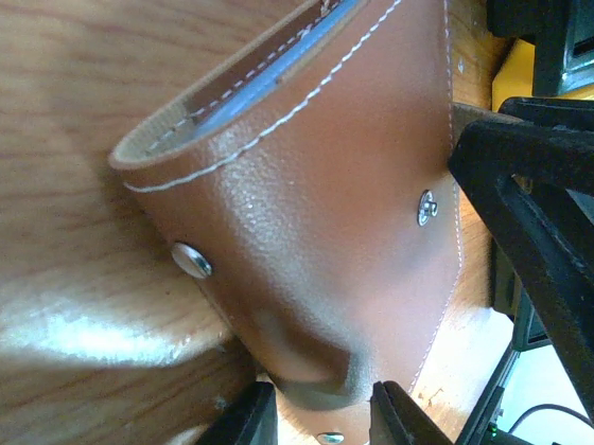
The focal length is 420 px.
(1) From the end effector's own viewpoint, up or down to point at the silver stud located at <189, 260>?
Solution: Up
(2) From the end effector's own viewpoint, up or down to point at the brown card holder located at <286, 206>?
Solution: Up
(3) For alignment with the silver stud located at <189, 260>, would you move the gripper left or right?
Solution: Left
